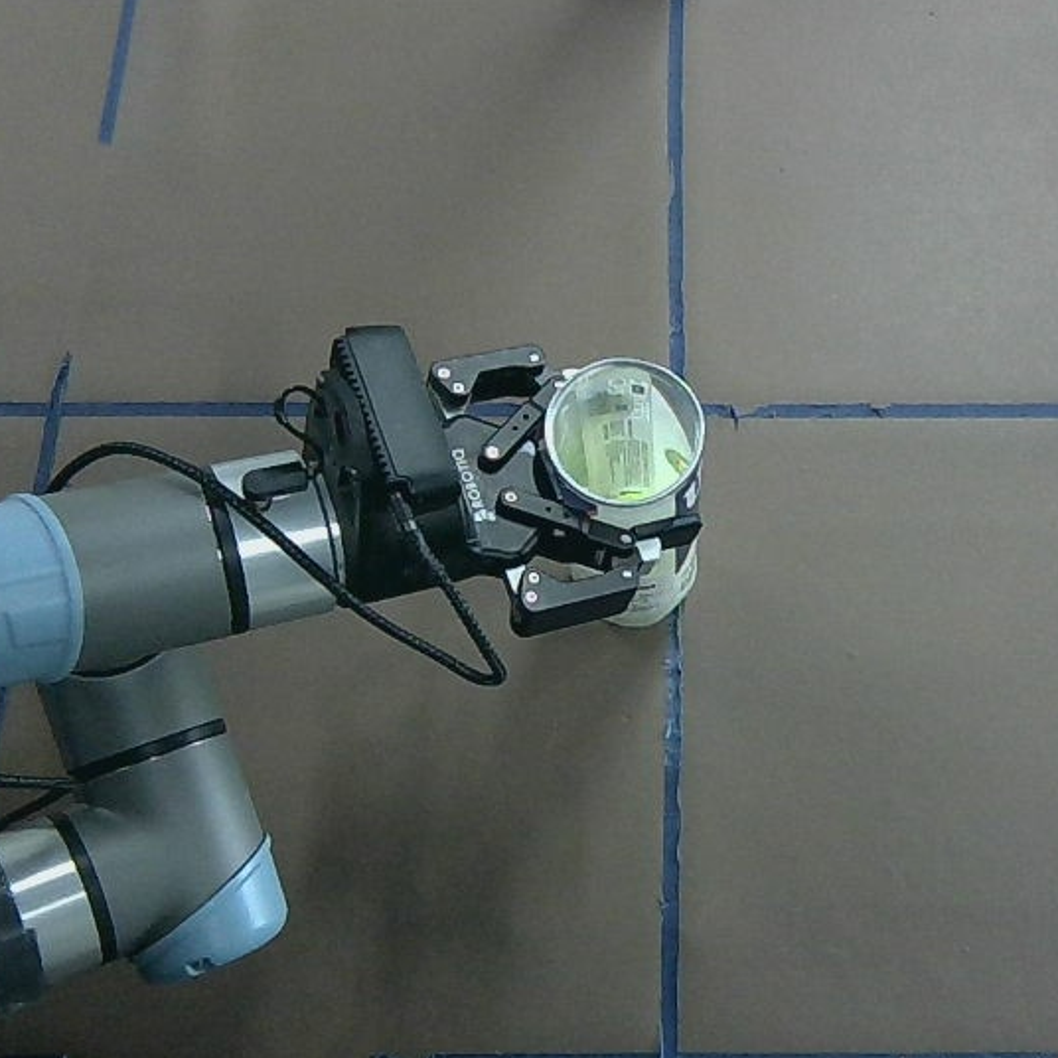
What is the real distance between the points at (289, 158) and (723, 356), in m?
0.343
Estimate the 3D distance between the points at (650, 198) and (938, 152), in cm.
20.7
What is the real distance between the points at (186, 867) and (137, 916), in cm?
3.0
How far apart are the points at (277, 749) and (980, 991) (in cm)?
43.1
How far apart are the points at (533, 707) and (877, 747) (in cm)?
20.6
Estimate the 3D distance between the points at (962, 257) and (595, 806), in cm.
44.5
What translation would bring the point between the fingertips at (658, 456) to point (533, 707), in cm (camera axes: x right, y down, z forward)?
-7.9, 13.9, 12.6
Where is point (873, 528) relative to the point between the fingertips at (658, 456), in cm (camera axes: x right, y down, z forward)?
12.9, 3.0, 16.7
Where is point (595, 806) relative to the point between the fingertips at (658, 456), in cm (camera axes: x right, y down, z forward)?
-4.1, 19.5, 10.5
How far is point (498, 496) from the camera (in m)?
0.649
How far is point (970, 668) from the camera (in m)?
0.838
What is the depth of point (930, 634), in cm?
84.8
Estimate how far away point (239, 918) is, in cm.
65.3
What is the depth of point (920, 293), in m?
0.930
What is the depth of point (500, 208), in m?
0.951
